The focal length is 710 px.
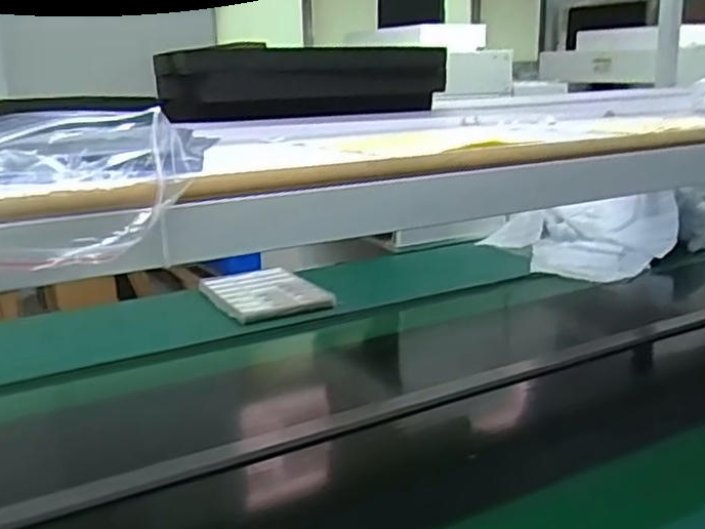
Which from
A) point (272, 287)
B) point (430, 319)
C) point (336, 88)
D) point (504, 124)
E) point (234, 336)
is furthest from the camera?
point (430, 319)

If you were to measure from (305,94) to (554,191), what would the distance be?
518 millimetres

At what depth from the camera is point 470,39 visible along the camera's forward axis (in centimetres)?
231.0

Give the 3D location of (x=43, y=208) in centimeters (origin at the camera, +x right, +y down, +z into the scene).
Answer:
(-18.7, -3.4, 42.4)

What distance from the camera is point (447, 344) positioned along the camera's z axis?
7.730ft

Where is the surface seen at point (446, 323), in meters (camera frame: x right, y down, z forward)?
(0.307, 0.193, 2.319)

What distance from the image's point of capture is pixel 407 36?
2.174 meters

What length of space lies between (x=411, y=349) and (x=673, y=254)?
845 millimetres

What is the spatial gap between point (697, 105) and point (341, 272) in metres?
1.329

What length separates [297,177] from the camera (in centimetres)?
50.6

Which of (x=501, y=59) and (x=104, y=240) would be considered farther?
(x=501, y=59)

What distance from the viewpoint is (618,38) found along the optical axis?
2606 millimetres

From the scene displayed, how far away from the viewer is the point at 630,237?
2.089m

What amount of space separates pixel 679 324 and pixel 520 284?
51.3cm

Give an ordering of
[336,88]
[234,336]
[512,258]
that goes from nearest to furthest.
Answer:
[336,88] → [234,336] → [512,258]

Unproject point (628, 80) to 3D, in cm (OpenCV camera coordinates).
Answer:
(94.3, -62.9, 243.7)

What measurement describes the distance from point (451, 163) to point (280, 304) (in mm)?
1066

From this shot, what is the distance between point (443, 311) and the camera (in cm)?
226.9

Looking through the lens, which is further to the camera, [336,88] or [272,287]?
[272,287]

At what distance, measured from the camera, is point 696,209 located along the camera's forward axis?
6.891 ft

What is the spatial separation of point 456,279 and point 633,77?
955 mm

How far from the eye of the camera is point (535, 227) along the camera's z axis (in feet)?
6.992

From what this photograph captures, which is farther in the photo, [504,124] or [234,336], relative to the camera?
[234,336]
